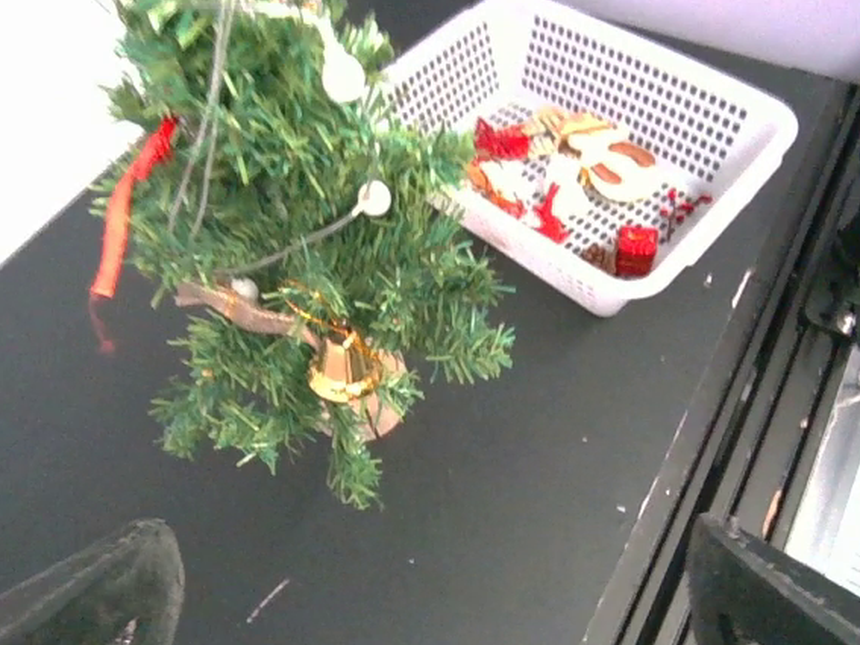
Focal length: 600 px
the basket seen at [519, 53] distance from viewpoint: 26.7 in
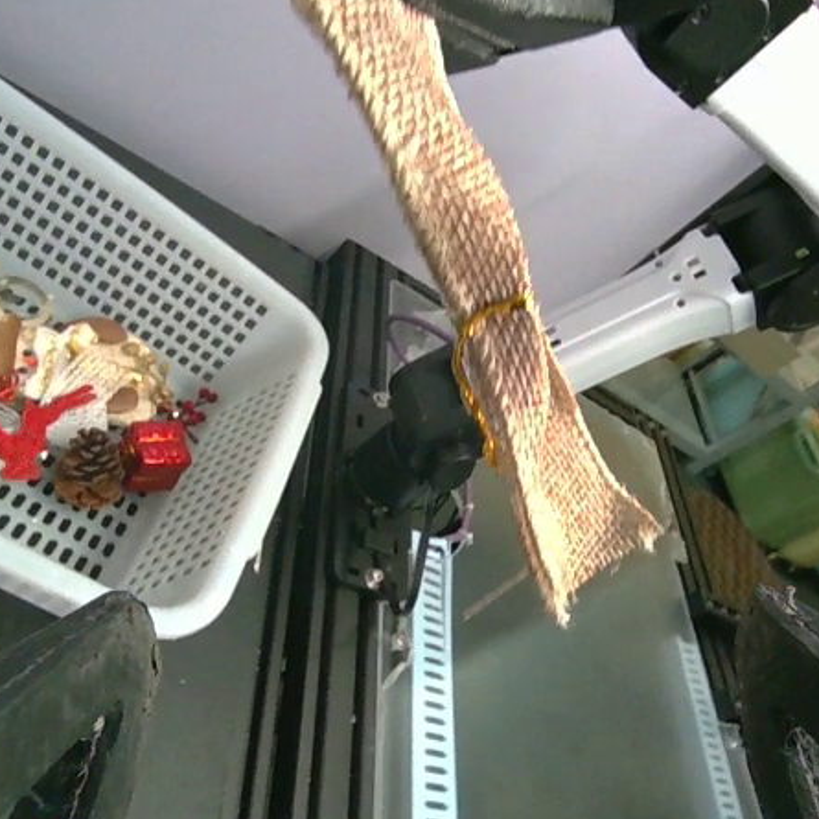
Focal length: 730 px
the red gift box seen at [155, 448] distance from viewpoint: 17.4 in
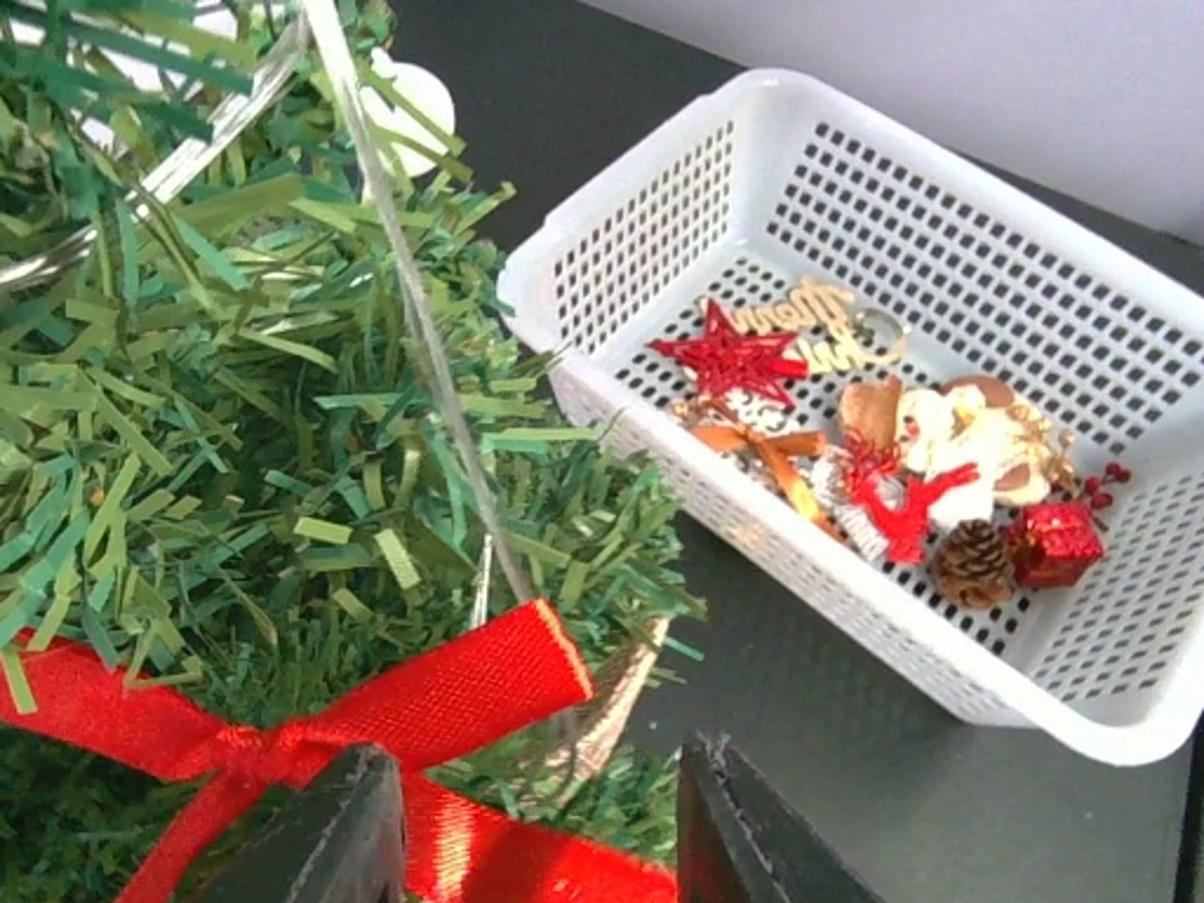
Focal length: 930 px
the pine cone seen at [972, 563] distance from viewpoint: 18.0 in
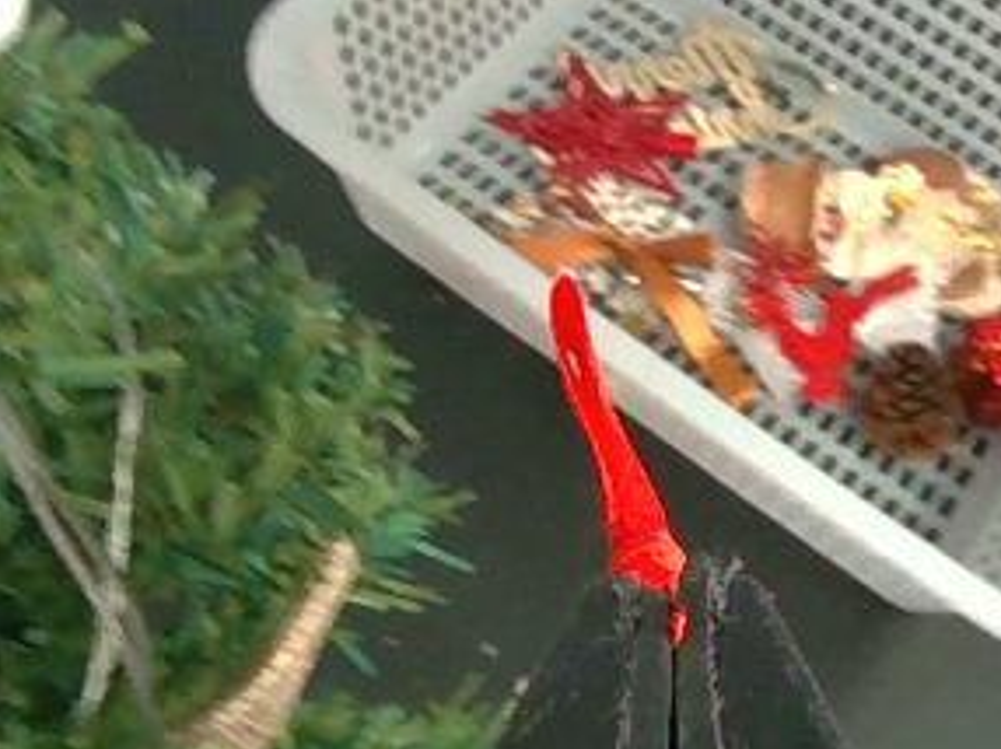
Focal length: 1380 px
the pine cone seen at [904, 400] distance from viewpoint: 20.6 in
